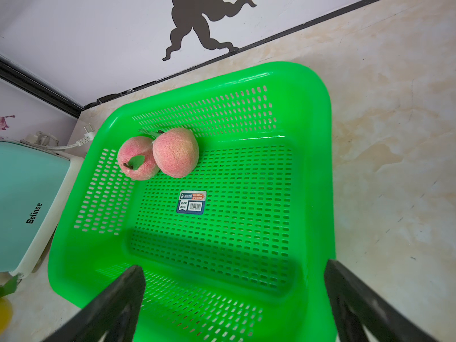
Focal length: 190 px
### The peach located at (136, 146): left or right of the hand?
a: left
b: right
a

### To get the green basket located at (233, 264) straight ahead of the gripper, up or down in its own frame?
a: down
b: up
a

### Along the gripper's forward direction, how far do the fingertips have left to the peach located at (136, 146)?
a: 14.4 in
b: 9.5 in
b

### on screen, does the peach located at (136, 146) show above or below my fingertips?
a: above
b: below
a

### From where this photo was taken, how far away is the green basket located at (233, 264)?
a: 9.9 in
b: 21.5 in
a

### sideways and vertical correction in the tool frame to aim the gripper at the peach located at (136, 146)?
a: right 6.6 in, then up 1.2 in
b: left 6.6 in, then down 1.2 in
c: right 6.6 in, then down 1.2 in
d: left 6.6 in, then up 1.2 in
b

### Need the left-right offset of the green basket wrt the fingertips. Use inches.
left 0.1 in

